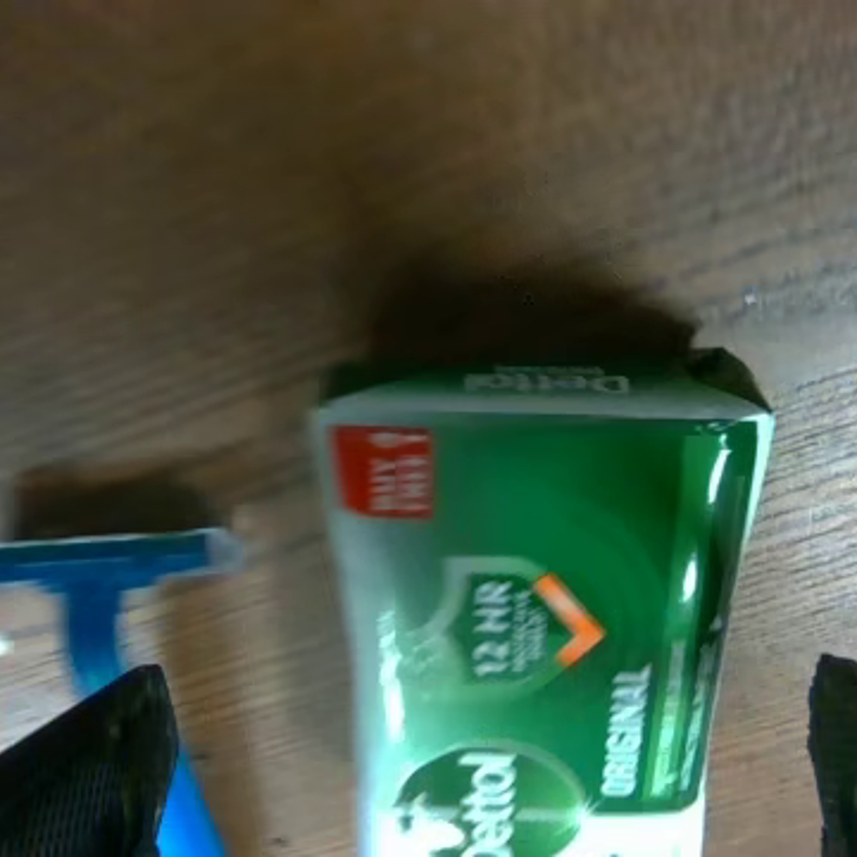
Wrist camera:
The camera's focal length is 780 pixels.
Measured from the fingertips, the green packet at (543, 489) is 1 in away.
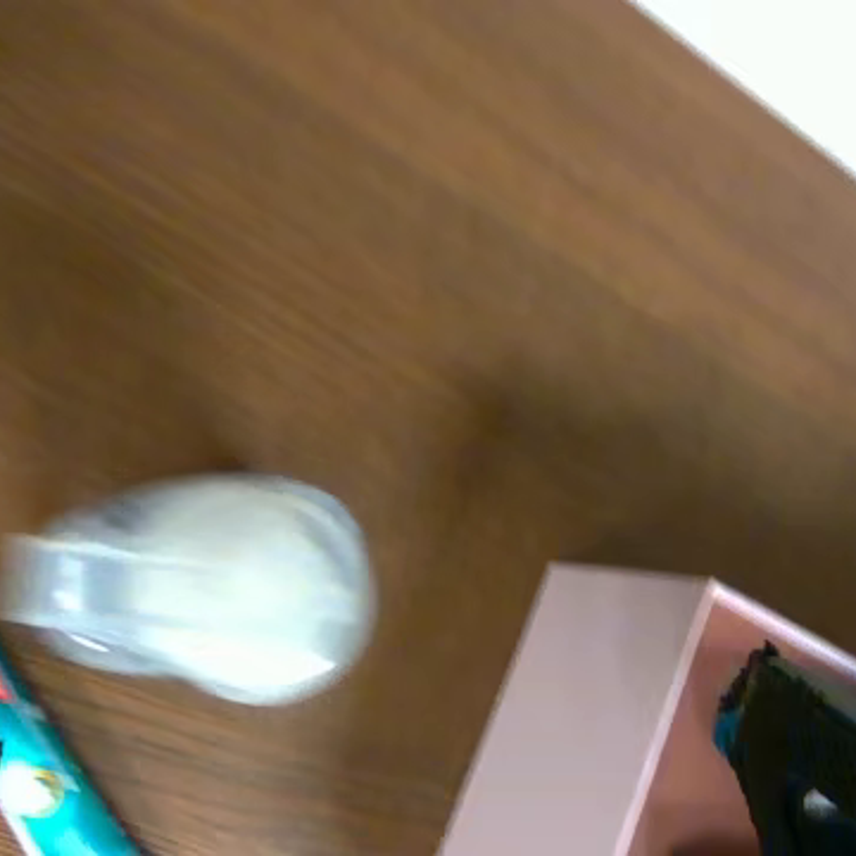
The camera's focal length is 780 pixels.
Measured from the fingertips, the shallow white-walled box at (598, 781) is 7 in away.
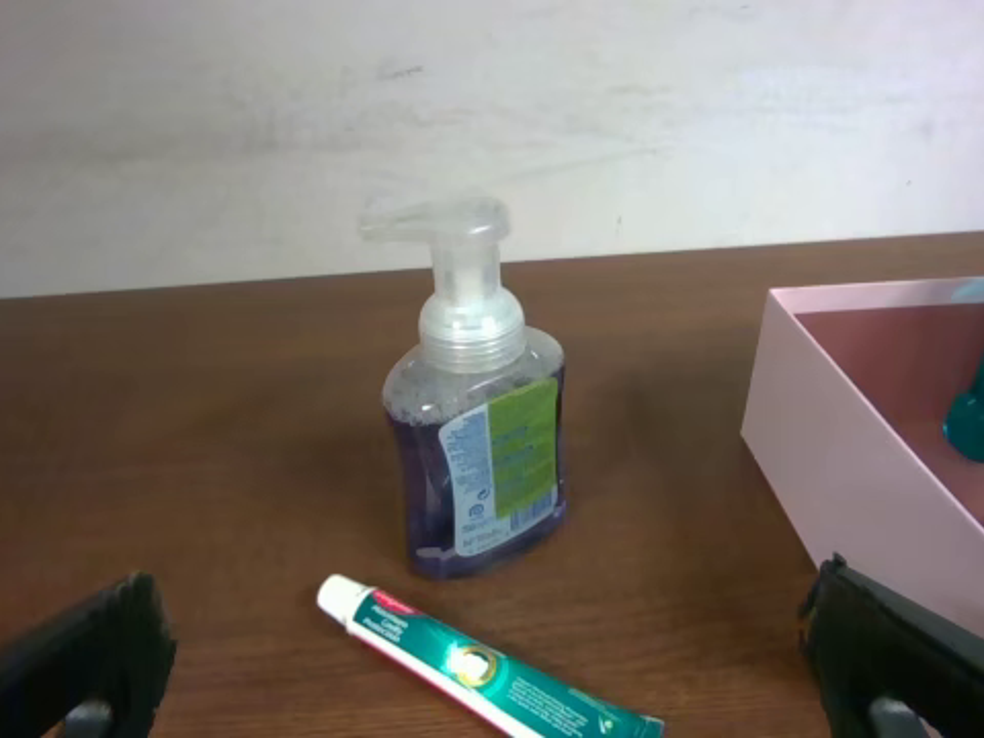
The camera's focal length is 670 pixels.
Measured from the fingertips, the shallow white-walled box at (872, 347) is 13 in away.
